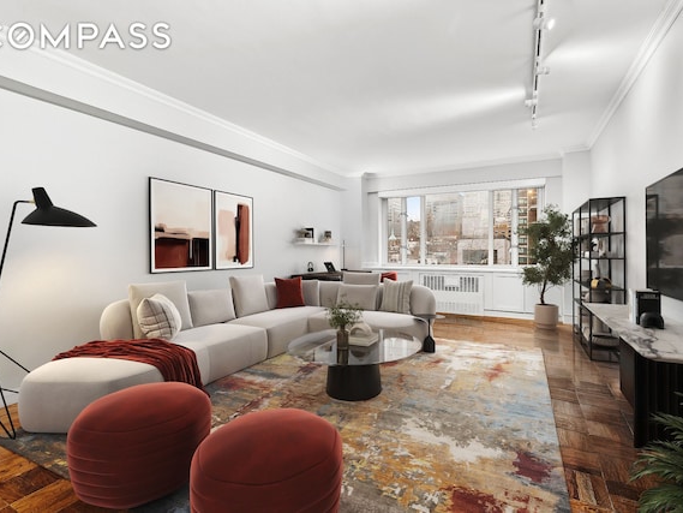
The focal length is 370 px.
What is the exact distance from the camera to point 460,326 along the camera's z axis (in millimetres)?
6045

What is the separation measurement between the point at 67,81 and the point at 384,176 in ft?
18.6

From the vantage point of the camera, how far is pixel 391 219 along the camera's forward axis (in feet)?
26.4

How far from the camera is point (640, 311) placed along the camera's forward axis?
2.62 m

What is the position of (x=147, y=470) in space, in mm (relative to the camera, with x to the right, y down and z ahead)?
(-914, 1004, 1749)

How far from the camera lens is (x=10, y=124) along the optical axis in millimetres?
2944

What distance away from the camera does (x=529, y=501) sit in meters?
1.78

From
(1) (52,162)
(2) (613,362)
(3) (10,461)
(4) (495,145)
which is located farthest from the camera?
(4) (495,145)

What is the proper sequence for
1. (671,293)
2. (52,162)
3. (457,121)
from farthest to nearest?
1. (457,121)
2. (52,162)
3. (671,293)

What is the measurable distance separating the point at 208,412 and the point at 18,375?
83.3 inches

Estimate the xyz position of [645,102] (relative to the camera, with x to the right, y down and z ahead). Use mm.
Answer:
(2620, -1326, 3236)

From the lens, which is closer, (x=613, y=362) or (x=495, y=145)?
(x=613, y=362)

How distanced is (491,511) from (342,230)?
6.31 meters

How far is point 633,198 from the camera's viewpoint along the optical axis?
3.58 meters

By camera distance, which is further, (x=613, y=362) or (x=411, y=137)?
(x=411, y=137)

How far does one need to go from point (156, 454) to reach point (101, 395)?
3.03 feet

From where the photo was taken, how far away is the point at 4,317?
9.54 feet

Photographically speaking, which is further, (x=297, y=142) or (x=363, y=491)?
(x=297, y=142)

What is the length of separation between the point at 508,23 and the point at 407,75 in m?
0.98

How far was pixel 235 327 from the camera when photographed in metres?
3.92

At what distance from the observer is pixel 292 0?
2.43 metres

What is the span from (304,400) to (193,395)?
113 cm

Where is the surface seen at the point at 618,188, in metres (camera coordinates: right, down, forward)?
(3.01, -0.74, 4.07)
